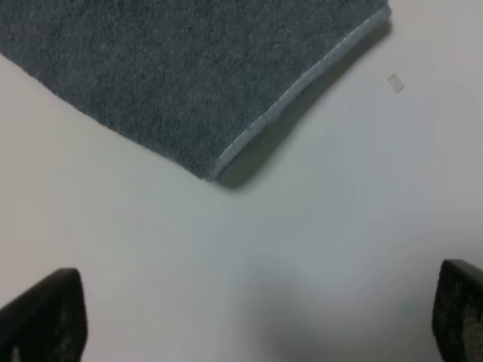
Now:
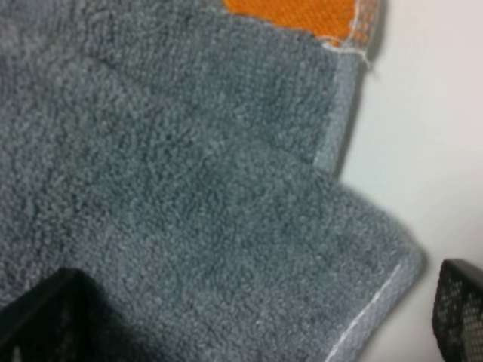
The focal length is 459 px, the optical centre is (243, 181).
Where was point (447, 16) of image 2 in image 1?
out of view
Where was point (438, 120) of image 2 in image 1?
out of view
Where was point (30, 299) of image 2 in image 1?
on the gripper
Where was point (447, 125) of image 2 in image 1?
out of view
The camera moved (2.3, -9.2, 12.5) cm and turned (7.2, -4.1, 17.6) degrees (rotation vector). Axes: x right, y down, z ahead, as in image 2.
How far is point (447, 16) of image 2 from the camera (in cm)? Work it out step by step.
Same point in image 1: out of view, so can't triangulate
Depth by eye: about 10.5 cm
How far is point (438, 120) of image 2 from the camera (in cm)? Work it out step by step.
Same point in image 1: out of view, so can't triangulate
Depth by eye: about 10.8 cm
